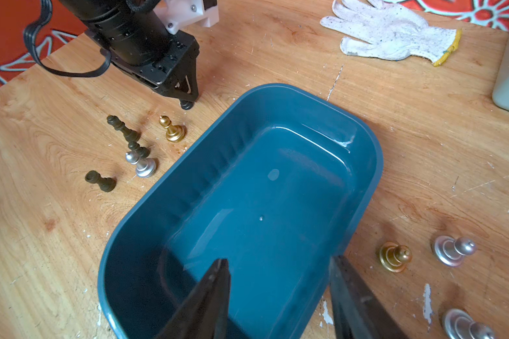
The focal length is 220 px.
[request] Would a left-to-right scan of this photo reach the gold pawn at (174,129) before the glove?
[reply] Yes
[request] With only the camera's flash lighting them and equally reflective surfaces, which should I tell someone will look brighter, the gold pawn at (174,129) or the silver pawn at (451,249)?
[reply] The silver pawn
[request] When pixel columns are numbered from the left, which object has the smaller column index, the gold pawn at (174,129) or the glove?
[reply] The gold pawn
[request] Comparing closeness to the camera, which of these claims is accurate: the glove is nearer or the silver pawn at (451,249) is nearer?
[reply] The silver pawn is nearer
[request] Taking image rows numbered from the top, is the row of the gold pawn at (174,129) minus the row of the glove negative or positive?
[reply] Positive
